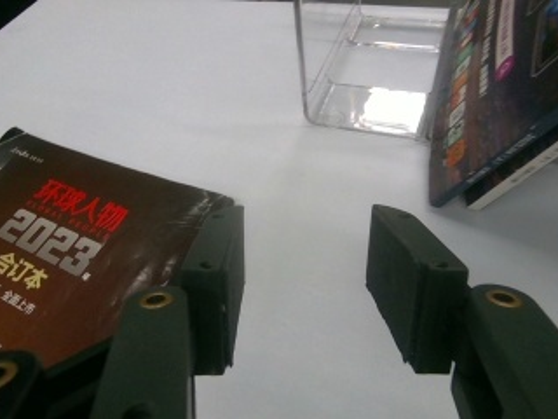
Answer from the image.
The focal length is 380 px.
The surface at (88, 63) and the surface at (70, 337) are 10.7 in apart.
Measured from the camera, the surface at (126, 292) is 7.9 in away.
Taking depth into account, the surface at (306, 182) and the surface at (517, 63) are 4.9 in apart.
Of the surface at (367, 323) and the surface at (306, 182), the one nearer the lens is the surface at (367, 323).
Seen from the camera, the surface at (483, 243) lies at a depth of 7.8 in.
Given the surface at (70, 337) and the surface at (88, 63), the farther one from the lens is the surface at (88, 63).
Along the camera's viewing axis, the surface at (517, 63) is 7.1 in out.
